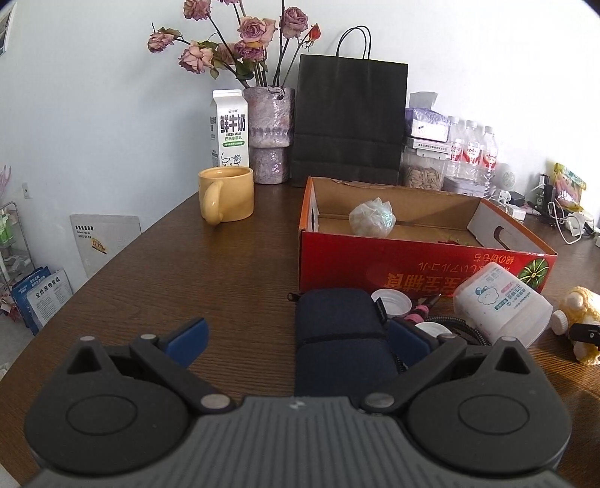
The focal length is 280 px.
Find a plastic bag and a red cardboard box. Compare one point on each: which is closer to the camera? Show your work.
Plastic bag: at (371, 219), depth ≈ 38.2 cm
Red cardboard box: at (415, 261), depth ≈ 25.4 cm
Depths: 25.4 < 38.2
Closer: red cardboard box
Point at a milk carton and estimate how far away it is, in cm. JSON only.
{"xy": [230, 107], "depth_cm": 54.0}
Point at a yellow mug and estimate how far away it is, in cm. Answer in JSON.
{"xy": [225, 189], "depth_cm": 42.3}
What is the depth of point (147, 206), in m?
0.855
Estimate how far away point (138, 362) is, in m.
0.077
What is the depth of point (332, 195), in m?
0.460
